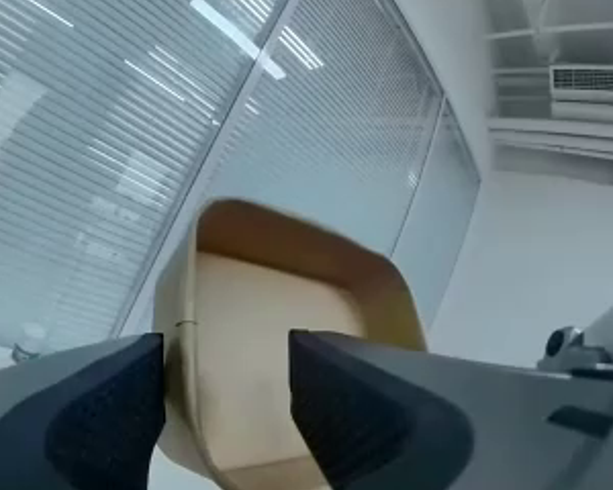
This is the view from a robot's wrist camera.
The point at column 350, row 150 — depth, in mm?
1121 mm, roughly.
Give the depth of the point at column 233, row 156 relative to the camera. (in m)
Approximately 0.779 m.
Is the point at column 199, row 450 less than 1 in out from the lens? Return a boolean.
false
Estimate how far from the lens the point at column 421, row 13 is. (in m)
Looks like 1.227 m.
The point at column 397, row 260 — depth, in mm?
1567 mm, roughly.
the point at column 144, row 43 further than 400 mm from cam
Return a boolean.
true
